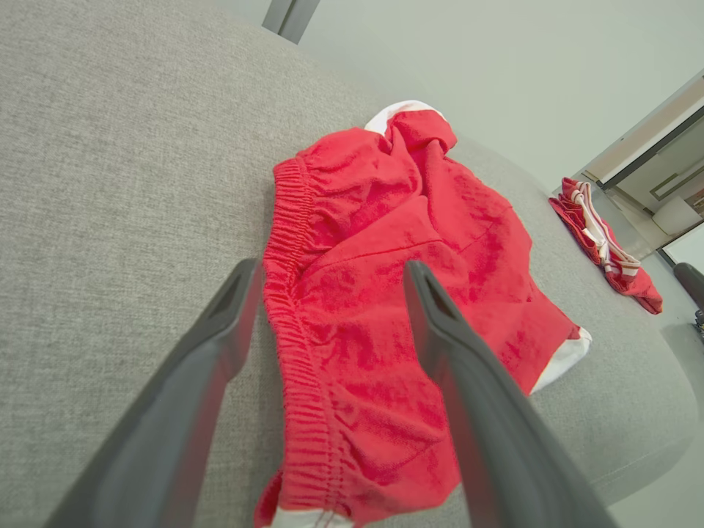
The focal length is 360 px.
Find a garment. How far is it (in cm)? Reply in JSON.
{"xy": [629, 279], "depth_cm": 44.6}
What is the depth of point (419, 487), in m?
0.126
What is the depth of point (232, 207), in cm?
18.3
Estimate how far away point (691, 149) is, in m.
3.106
